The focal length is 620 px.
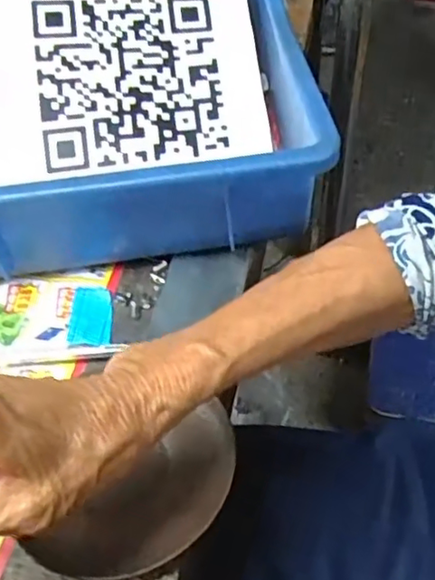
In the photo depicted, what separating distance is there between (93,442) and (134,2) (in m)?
0.410

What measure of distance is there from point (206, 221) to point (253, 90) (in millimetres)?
170

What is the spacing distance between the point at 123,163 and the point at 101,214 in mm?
107

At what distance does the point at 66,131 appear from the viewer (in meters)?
0.481

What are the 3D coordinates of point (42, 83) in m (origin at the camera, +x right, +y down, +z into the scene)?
(-0.133, -0.157, 0.489)

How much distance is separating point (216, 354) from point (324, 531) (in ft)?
0.554

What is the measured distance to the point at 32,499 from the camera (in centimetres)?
22.0

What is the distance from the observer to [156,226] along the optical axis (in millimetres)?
396

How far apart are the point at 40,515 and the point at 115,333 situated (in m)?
0.177

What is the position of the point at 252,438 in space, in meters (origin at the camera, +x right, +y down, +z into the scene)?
(0.023, 0.096, 0.392)

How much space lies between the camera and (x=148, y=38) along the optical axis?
0.508m

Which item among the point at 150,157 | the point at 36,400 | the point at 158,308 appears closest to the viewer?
the point at 36,400

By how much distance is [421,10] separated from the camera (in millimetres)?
2439

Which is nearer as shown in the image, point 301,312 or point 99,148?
point 301,312

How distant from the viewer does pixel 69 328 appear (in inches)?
15.38

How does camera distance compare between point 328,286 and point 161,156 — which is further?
point 161,156

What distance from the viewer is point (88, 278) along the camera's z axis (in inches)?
16.69

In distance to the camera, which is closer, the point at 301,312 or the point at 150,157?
the point at 301,312

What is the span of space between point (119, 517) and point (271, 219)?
0.678 feet

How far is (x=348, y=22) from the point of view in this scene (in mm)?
758

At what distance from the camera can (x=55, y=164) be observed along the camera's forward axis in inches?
18.75

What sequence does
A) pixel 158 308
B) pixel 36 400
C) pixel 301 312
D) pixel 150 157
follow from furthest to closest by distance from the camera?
pixel 150 157, pixel 158 308, pixel 301 312, pixel 36 400

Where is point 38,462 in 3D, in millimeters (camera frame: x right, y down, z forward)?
(-64, 62, 219)
